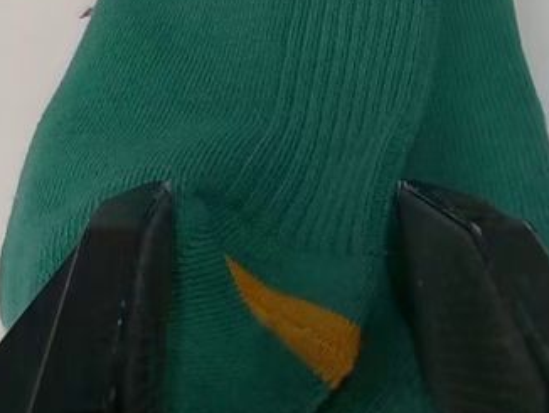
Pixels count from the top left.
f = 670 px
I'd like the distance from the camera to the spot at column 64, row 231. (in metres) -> About 0.098 metres.
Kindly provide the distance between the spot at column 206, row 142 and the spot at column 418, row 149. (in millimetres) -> Roughly 34 millimetres.
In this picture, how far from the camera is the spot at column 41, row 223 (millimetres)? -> Approximately 103 millimetres.
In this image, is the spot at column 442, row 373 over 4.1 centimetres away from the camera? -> Yep.
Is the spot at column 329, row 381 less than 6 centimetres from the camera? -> Nope.
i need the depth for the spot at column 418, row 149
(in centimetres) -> The spot at column 418, row 149 sits about 10.7 centimetres away.
